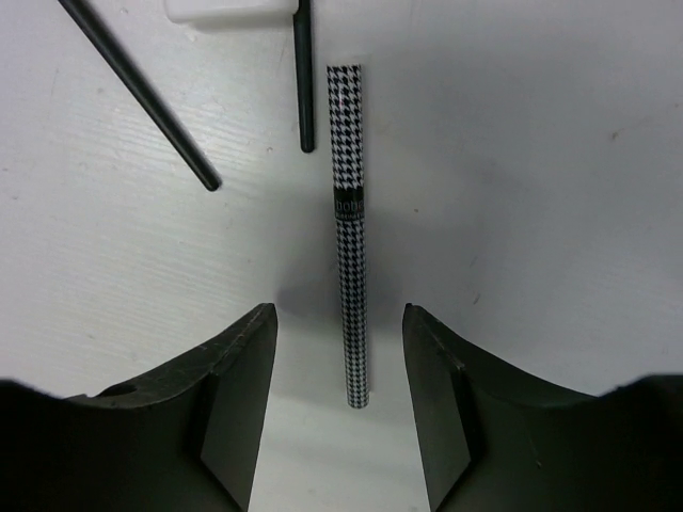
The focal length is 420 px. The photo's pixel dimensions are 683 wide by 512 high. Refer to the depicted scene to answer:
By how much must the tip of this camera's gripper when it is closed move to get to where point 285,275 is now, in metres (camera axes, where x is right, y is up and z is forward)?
(-0.019, 0.013, 0.002)

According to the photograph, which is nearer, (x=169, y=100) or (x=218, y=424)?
(x=218, y=424)

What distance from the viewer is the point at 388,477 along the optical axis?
0.665 ft

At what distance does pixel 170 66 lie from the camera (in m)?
0.119

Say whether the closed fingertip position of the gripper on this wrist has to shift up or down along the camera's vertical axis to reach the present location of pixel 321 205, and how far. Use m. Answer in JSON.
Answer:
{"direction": "up", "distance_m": 0.037}

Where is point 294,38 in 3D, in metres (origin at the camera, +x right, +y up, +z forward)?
(-0.012, 0.059, 0.115)

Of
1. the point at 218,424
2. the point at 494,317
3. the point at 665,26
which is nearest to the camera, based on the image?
the point at 218,424

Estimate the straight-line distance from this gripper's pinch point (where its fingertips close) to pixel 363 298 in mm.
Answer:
11

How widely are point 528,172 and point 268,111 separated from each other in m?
0.082

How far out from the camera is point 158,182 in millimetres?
136

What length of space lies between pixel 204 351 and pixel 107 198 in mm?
74

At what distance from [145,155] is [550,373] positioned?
0.560 feet

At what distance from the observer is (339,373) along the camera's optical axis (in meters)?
0.172

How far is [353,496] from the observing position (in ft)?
0.690

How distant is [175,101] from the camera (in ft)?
0.405

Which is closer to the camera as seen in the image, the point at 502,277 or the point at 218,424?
the point at 218,424

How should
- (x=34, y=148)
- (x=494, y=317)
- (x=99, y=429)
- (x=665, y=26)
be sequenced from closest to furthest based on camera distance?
(x=99, y=429) < (x=665, y=26) < (x=34, y=148) < (x=494, y=317)

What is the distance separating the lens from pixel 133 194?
0.452 feet

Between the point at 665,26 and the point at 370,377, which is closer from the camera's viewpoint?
the point at 665,26

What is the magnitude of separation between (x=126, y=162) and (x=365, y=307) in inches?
3.68

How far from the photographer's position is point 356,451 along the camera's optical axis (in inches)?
7.66

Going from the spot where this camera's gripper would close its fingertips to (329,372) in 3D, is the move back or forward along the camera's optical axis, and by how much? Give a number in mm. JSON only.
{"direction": "forward", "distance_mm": 23}

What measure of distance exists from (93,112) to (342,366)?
124mm

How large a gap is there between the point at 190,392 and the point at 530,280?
122 millimetres

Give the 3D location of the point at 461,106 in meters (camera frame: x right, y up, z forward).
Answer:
(0.036, 0.043, 0.122)

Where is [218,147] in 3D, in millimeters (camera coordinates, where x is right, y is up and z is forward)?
(-37, 33, 130)

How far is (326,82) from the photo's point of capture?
12.0 cm
